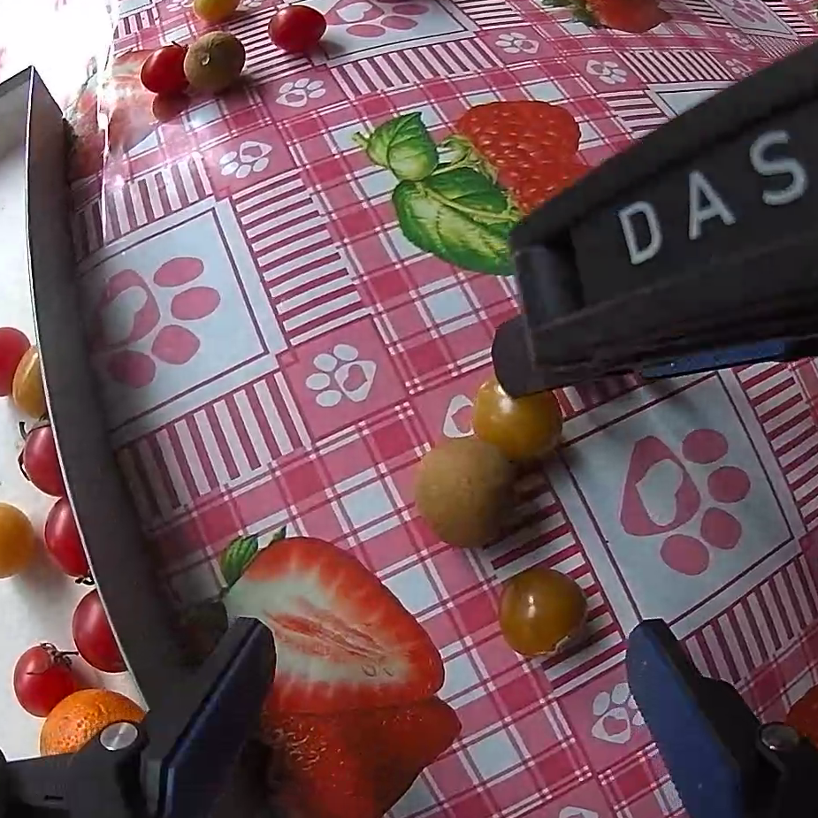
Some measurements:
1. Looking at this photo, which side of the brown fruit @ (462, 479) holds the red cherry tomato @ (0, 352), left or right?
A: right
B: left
B
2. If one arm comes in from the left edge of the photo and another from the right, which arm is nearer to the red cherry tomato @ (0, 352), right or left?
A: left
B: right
A
